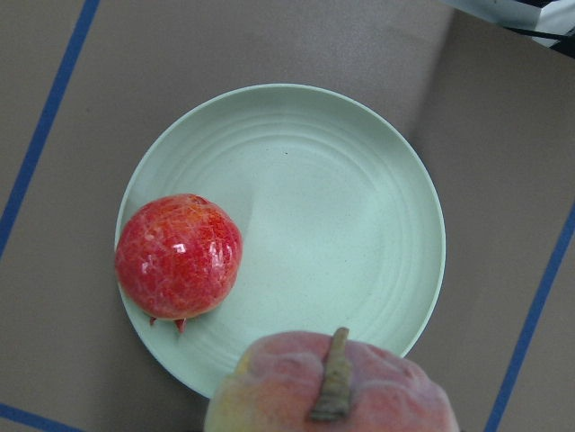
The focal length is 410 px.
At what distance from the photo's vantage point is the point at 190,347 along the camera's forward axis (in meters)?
0.304

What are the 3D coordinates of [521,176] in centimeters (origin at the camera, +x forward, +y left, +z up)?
(32.7, -18.5, 3.0)

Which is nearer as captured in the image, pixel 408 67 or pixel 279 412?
pixel 279 412

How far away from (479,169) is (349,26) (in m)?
0.150

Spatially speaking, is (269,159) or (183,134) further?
(269,159)

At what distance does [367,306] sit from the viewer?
31.6cm

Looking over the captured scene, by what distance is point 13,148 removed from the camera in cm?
30.4

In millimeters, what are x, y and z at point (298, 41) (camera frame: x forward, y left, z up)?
(314, -8, 131)

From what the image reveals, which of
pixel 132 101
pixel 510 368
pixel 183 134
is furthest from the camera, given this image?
pixel 510 368

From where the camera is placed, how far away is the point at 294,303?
0.317 m

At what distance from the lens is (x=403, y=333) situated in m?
0.302

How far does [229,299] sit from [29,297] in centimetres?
15.0

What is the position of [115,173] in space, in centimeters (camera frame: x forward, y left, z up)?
(31.0, 12.9, 3.1)

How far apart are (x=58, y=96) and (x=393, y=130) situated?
24.5 centimetres

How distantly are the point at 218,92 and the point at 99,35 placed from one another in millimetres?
96

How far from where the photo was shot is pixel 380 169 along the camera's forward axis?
1.014ft

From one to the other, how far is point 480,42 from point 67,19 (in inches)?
12.28

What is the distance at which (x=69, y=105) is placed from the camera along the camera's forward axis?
1.003ft

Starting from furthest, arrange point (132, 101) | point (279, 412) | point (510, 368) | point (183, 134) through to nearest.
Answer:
point (510, 368)
point (132, 101)
point (183, 134)
point (279, 412)

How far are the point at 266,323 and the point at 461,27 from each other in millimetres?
273

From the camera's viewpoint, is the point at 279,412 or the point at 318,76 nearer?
the point at 279,412

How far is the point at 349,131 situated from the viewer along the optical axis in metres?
0.304

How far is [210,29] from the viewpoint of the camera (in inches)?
12.21
